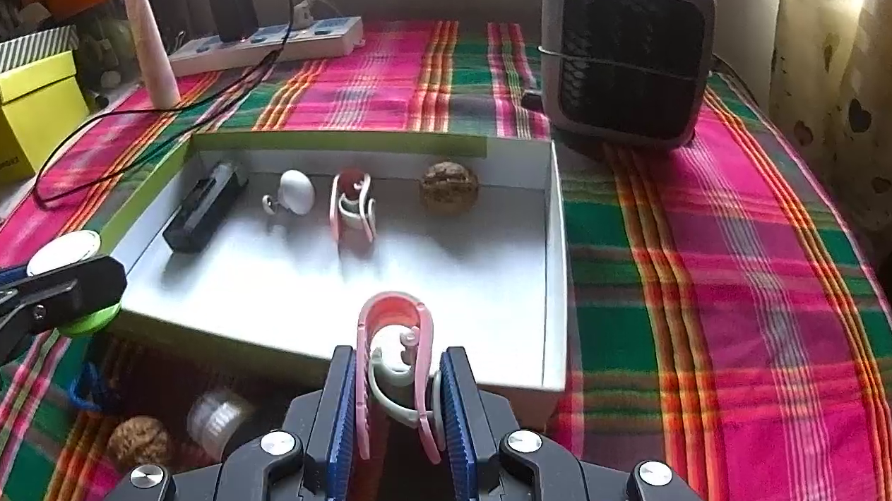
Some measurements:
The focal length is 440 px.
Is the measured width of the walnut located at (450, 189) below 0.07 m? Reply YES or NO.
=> YES
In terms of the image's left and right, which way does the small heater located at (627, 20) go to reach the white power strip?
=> Left
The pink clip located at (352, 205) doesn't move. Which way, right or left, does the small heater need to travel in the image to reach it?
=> Left
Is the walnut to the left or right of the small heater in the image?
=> Left
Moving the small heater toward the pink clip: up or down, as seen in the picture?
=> Down
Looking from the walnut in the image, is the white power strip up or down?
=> Up
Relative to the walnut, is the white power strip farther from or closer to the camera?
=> Farther
